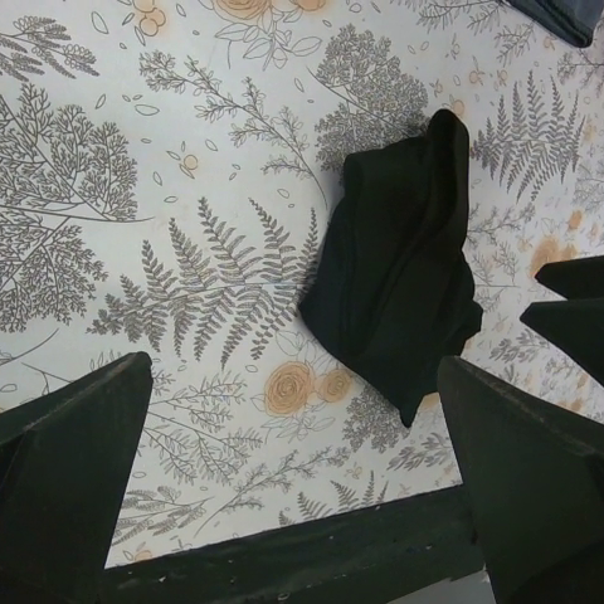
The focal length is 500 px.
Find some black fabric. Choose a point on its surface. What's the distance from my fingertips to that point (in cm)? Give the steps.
Where the fingertips would meet: pixel (293, 366), depth ≈ 14.9 cm
Black fabric: pixel (390, 307), depth ≈ 32.4 cm
Forward = object depth - fingertip depth = 32.4 - 14.9 = 17.5 cm
Right of the fingertips ≈ 6.2 cm
Down from the fingertips ≈ -1.7 cm
Straight-line distance = sqrt(forward^2 + right^2 + down^2) = sqrt(17.5^2 + 6.2^2 + (-1.7)^2) = 18.6 cm
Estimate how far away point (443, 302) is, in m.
0.344
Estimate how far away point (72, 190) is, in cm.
22.4
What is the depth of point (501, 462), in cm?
10.4
